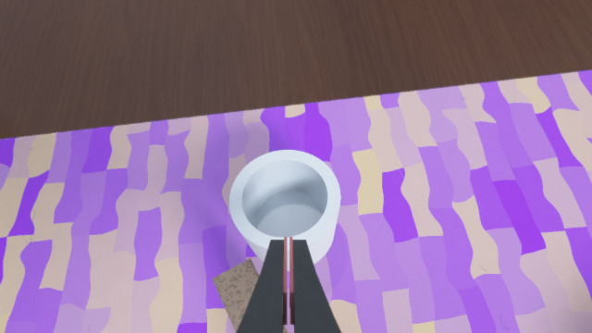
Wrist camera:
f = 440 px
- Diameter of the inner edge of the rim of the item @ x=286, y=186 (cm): 3.1 centimeters
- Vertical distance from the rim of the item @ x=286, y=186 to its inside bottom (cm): 2.2 centimeters
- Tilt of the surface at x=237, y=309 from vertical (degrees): 90 degrees
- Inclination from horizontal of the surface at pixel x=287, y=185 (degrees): 86 degrees
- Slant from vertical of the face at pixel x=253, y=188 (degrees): 4 degrees
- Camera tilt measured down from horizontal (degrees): 59 degrees
